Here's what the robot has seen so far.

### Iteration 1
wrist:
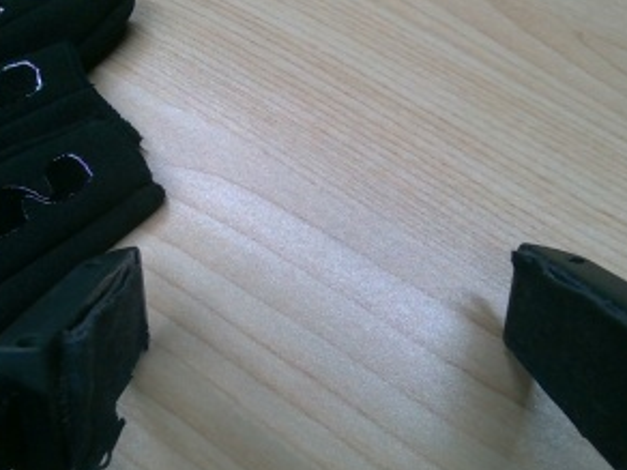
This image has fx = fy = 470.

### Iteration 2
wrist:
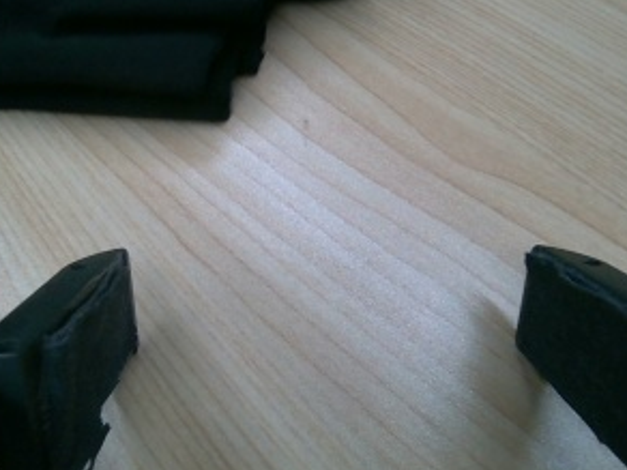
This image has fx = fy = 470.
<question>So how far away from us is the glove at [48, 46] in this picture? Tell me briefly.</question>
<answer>Roughly 5 inches from the viewpoint.</answer>
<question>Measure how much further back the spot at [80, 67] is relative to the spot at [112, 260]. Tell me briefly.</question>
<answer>2 inches more distance.</answer>
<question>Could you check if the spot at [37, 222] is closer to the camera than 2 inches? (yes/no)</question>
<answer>No</answer>
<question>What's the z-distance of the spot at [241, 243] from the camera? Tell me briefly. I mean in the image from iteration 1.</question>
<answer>About 4 inches.</answer>
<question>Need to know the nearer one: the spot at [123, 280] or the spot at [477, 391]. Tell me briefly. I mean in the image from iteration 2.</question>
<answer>Looks like the spot at [123, 280].</answer>
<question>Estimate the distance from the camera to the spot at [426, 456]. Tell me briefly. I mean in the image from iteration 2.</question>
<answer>Estimated at 4 inches.</answer>
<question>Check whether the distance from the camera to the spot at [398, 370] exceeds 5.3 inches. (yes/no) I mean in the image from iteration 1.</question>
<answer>No</answer>
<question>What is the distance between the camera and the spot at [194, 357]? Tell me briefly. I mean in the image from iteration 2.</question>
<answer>The spot at [194, 357] sits about 4 inches away.</answer>
